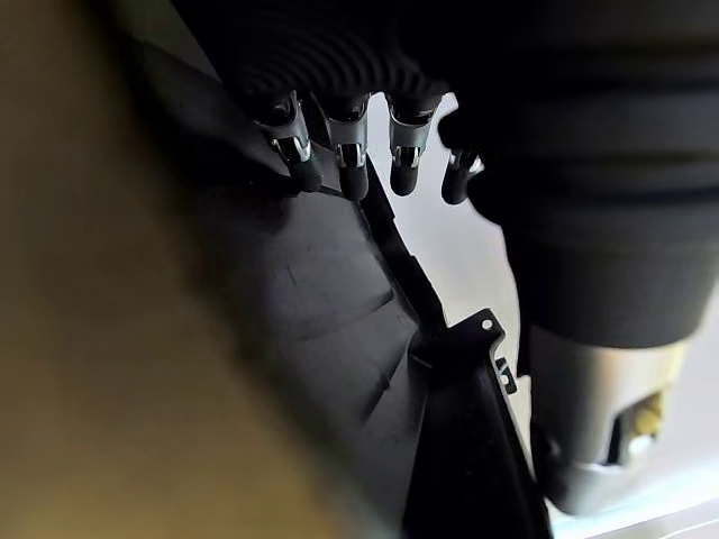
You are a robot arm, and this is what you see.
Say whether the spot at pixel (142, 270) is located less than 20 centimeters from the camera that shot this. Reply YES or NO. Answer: YES
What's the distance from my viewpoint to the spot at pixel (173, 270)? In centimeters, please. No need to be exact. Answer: The camera is 9 centimeters from the spot at pixel (173, 270).
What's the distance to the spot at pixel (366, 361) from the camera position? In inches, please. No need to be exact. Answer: 5 inches, roughly.
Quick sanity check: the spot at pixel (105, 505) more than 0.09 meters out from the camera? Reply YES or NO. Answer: NO
